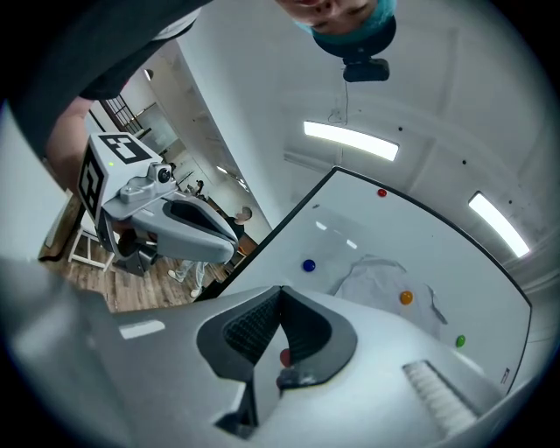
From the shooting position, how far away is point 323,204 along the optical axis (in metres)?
0.41

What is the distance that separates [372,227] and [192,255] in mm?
402

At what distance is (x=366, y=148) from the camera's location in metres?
1.28

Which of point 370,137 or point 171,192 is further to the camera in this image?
point 370,137

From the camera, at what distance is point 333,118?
1491 millimetres

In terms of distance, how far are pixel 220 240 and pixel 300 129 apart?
325.4 centimetres

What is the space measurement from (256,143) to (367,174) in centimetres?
254.9

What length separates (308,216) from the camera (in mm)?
396

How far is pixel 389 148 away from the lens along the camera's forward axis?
1069mm

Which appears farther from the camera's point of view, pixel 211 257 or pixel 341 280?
pixel 341 280

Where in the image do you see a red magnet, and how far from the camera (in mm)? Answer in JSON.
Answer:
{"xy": [382, 193], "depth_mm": 373}

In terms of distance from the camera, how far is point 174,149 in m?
4.45

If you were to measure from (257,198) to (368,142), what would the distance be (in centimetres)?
308.7

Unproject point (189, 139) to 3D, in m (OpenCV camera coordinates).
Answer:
(-3.901, -3.520, 4.409)

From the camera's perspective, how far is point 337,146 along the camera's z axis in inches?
90.80

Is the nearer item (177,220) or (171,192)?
(177,220)

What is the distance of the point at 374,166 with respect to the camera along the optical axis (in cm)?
212.0

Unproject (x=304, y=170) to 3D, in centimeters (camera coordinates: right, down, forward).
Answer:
(63.6, -139.9, 338.1)
